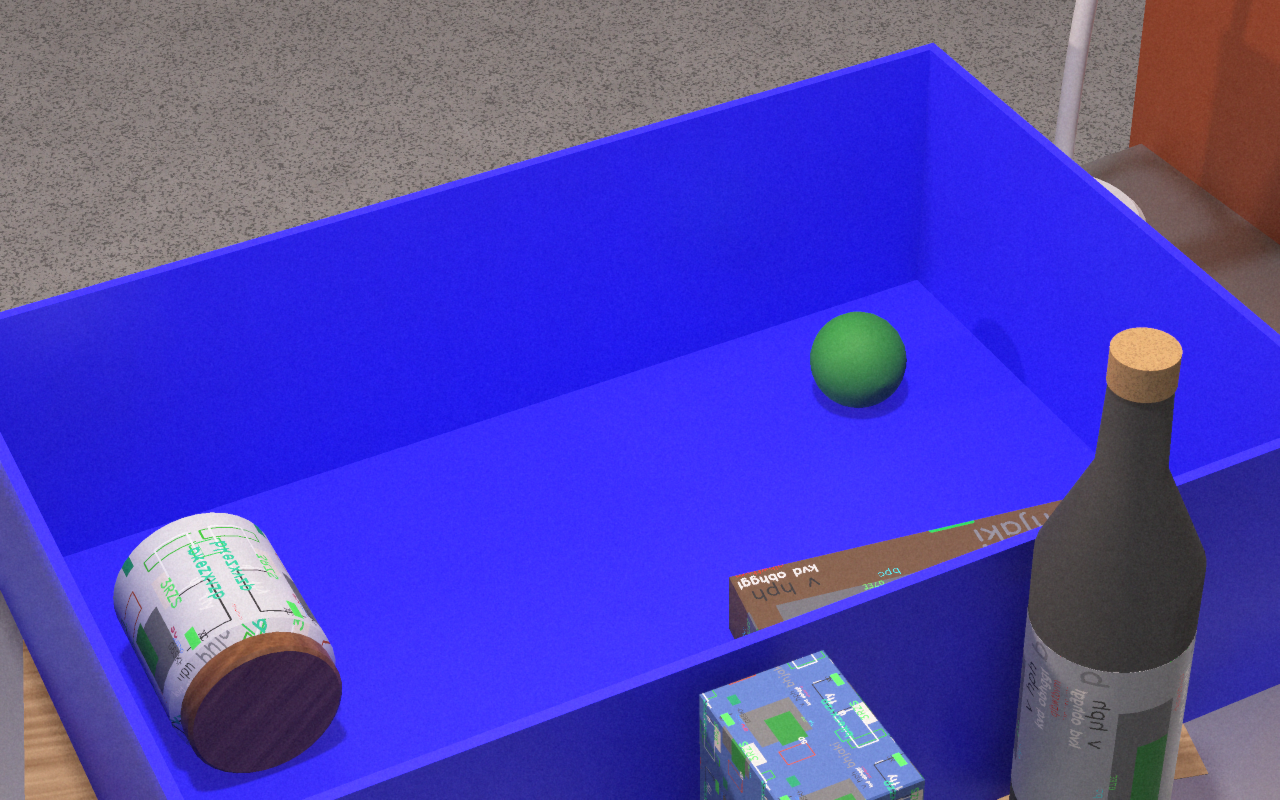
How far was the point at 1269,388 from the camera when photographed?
131.6 centimetres

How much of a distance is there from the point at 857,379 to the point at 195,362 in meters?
0.378

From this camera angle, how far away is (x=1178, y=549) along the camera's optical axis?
1123mm

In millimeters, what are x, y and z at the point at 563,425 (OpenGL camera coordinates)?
(-45, -15, -1525)

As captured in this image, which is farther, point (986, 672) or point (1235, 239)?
point (1235, 239)

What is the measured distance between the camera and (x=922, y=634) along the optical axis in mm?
1188

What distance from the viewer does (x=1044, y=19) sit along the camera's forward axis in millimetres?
3131

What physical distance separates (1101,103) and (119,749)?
79.99 inches

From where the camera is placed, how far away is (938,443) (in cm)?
150.5

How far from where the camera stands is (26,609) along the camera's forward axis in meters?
1.337

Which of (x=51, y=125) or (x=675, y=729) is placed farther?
(x=51, y=125)

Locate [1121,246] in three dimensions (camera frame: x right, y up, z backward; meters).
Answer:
(0.261, 0.083, -1.403)

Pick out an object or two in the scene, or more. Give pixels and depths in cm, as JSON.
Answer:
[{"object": "ball", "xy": [858, 359], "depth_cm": 149.5}]

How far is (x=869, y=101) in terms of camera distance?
5.021 ft

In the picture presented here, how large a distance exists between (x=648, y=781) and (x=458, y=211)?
15.95 inches

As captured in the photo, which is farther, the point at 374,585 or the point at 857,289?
the point at 857,289

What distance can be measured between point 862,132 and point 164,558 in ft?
1.637

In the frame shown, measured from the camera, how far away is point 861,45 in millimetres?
3092
